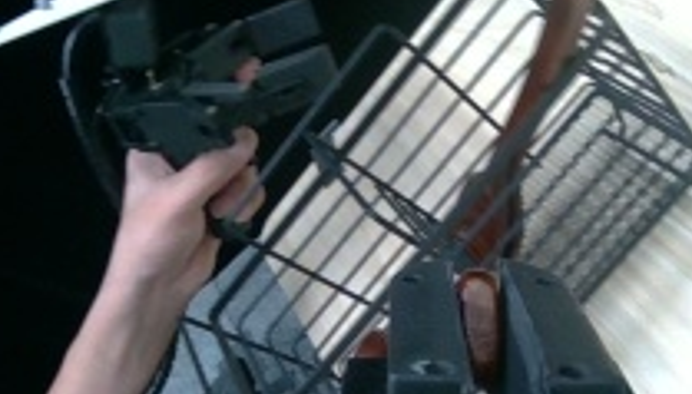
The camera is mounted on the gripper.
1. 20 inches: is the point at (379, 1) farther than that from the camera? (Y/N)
Y.
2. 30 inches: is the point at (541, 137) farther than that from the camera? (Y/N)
N.
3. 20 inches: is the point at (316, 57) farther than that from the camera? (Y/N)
N.
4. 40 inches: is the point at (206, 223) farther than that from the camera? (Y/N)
N.
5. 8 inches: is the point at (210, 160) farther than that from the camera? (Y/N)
Y.
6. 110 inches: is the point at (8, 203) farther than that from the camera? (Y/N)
N.
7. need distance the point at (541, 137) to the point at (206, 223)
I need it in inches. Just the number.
8
